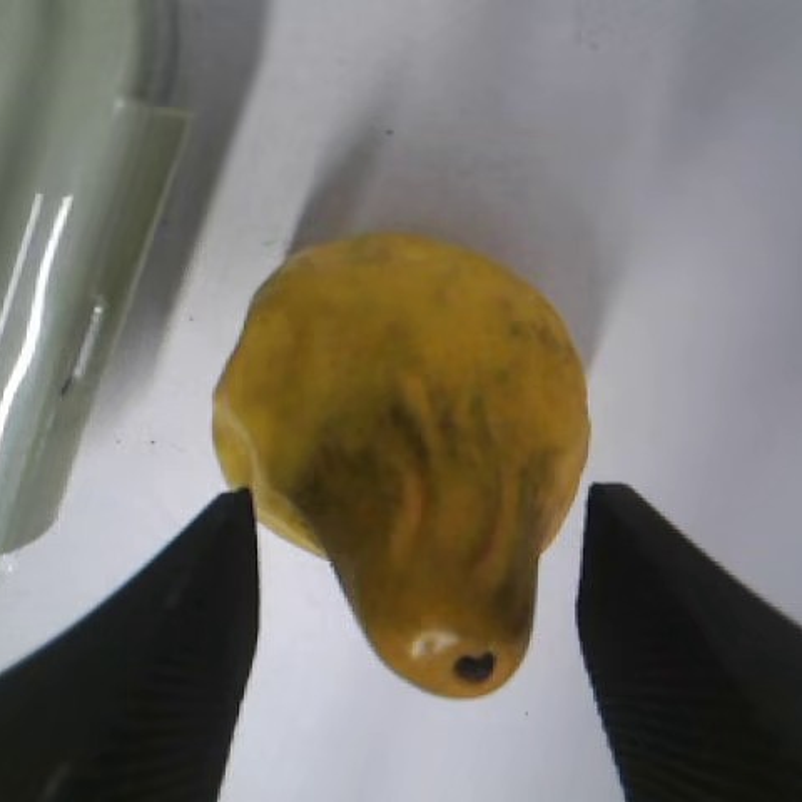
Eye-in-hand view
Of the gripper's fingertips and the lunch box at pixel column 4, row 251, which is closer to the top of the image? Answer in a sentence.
The lunch box at pixel column 4, row 251 is closer to the top edge than the gripper's fingertips.
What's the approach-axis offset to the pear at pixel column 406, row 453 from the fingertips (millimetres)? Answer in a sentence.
It's 9 mm.
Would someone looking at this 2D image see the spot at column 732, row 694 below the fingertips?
Yes.
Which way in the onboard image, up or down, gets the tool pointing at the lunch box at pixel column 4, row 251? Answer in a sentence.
It has to go up to point at the lunch box at pixel column 4, row 251.
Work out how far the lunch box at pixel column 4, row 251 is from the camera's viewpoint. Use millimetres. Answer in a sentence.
I'd estimate 126 mm.
